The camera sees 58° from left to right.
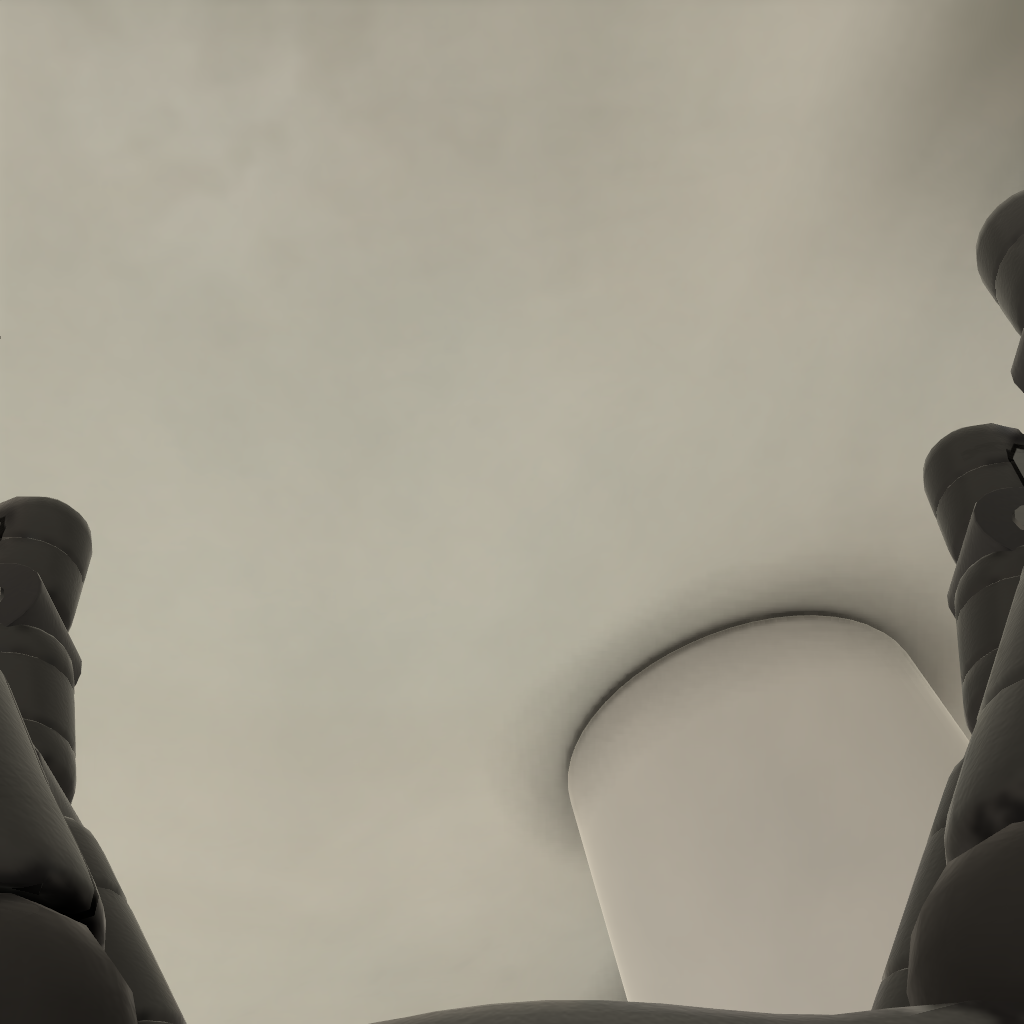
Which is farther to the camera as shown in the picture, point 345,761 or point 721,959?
point 345,761

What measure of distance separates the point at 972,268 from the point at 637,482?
0.141 meters

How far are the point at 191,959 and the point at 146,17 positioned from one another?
48.3 cm

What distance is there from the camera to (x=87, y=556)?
14.3cm

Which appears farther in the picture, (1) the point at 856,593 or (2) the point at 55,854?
(1) the point at 856,593

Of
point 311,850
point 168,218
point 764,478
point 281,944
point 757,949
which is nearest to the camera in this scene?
point 168,218

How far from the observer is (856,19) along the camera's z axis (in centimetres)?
26.3

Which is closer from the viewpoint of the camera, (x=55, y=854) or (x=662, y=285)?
(x=55, y=854)

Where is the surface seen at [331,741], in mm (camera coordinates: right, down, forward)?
(-83, 105, 420)

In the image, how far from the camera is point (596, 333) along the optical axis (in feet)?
1.021

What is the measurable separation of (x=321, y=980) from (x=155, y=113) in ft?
1.671

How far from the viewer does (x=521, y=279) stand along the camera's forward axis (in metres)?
0.293

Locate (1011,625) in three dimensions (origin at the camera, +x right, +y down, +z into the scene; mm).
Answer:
(35, 8, 65)

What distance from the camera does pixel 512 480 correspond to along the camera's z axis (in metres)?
0.344

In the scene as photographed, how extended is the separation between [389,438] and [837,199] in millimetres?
169

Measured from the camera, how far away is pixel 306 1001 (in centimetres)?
57.7

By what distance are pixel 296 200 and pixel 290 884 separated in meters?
0.371

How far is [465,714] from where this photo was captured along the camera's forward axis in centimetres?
42.7

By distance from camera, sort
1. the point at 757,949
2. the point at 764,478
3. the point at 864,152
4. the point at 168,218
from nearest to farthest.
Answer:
the point at 168,218, the point at 864,152, the point at 757,949, the point at 764,478

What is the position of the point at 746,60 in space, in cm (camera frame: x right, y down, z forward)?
(6.8, -13.0, 26.4)

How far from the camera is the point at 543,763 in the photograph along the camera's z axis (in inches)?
18.30

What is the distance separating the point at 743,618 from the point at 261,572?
0.218 meters

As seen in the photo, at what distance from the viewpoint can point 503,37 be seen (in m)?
0.247
